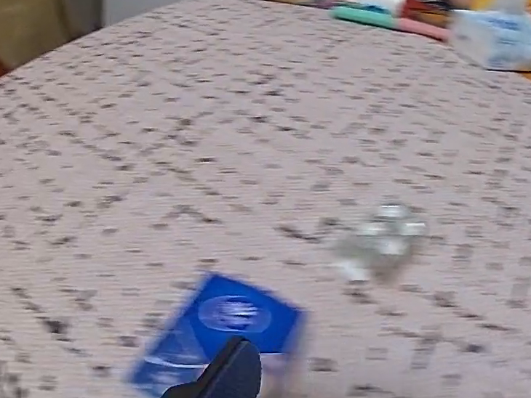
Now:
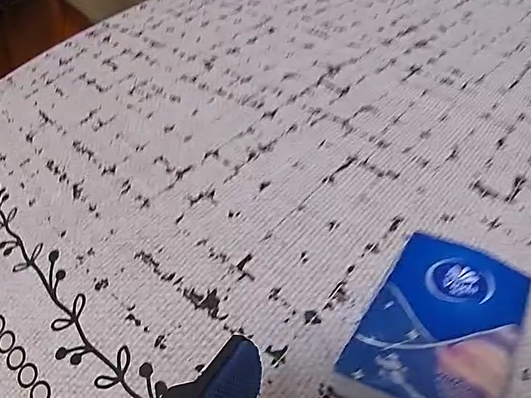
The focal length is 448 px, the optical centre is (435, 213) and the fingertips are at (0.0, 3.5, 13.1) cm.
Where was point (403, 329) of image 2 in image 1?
[187, 352]
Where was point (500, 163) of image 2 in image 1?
[315, 206]
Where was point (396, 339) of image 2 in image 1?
[179, 360]
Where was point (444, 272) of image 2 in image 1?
[227, 307]
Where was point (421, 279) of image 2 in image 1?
[206, 313]
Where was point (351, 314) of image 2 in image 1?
[157, 339]
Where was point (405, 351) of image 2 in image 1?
[186, 370]
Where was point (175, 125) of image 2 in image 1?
[51, 177]
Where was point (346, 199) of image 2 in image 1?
[170, 243]
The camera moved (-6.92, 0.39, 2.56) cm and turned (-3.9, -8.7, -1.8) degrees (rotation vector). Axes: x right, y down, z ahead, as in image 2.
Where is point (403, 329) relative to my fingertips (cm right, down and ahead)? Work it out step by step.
Same point in image 1: (187, 352)
Lens distortion: too large to triangulate
Depth ≈ 14.5 cm
Right of the camera = (x - centre x) * depth / focal length = (403 - 435) * 14.5 / 448 = -1.0 cm
Down from the camera = (y - centre y) * depth / focal length = (329 - 213) * 14.5 / 448 = 3.8 cm
From the fingertips = (right, down, depth) - fingertips = (-1.0, 3.8, 14.5) - (0.0, 3.5, 13.1) = (-1.0, 0.3, 1.4) cm
Would closing now pinch that exact spot? maybe
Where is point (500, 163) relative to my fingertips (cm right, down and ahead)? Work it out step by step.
Same point in image 1: (315, 206)
Lens distortion: small
Corrected for the turn = (315, 206) rotated by (3.9, 8.7, 1.8) degrees = (386, 173)
Shift in x = 386 - 500 = -114 px
Pixels from centre = 386 - 435 = -49 px
Depth = (focal length * move right - pixels from centre * move ahead) / shift = (448 * (-6.92) - (-49) * 2.56) / (-114) = (-3100.16 - (-125.44)) / (-114) = -2974.72 / (-114) = 26.1 cm
Right of the camera = (x - centre x) * depth / focal length = (500 - 435) * 26.1 / 448 = 3.8 cm
Down from the camera = (y - centre y) * depth / focal length = (163 - 213) * 26.1 / 448 = -2.9 cm
From the fingertips = (right, down, depth) - fingertips = (3.8, -2.9, 26.1) - (0.0, 3.5, 13.1) = (3.8, -6.4, 13.0) cm
Would closing now pinch that exact spot? no
